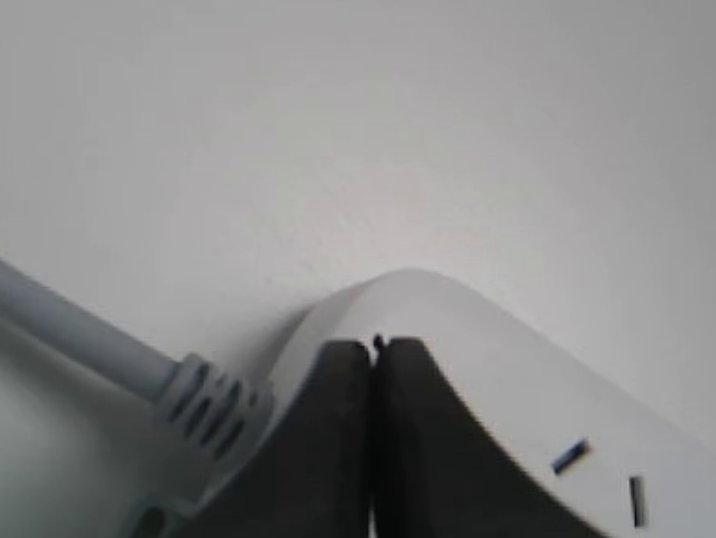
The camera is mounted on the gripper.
[request] which one closer to camera, point (84,525) or point (487,36)? Format: JSON
[reply] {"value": "point (84,525)"}
[request] Which is further off, point (110,198) or point (393,381)? Format: JSON
[reply] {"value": "point (110,198)"}
[request] How much deeper does point (557,330) sit in the image than point (43,492), in centimeters? Format: JSON
[reply] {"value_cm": 4.4}
